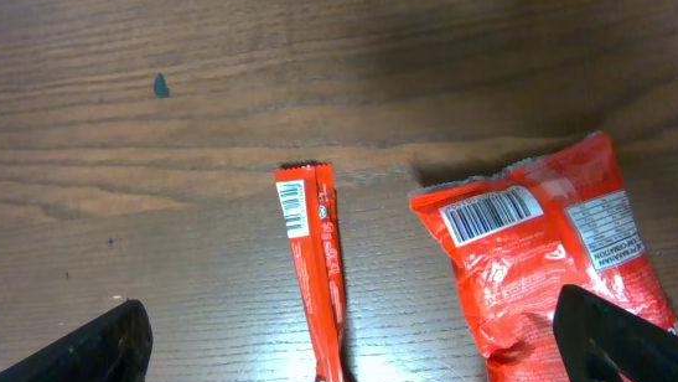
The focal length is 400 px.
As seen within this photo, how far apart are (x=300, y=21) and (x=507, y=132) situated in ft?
0.456

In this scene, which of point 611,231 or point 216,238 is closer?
point 611,231

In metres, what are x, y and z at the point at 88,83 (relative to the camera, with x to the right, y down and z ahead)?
(-0.165, -0.071, 0.263)

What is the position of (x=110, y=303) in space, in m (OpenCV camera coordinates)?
(-0.146, 0.072, 0.258)

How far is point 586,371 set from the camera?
85mm

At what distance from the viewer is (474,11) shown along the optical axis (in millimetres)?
228

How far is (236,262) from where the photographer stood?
247mm

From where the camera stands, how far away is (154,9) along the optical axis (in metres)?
0.256

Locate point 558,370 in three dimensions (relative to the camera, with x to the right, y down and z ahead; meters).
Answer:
(0.105, 0.086, 0.193)

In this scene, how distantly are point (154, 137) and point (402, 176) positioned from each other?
15.8 centimetres

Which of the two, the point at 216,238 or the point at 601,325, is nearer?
the point at 601,325

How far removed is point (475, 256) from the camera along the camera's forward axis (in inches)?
7.67

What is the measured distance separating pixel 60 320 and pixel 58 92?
0.150 m

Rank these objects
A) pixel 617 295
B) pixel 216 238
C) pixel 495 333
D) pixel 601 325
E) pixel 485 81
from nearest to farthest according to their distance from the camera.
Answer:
pixel 601 325 < pixel 617 295 < pixel 495 333 < pixel 485 81 < pixel 216 238

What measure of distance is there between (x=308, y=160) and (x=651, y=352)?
194 mm

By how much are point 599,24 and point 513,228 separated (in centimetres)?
13.0

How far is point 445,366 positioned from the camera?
229 millimetres

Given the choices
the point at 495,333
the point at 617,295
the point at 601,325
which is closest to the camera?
the point at 601,325

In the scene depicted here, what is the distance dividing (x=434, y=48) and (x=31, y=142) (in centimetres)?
26.9

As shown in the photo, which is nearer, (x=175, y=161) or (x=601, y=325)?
(x=601, y=325)

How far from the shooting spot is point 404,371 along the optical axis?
9.14 inches

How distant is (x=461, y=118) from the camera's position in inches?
9.01

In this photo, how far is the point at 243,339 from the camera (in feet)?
0.807
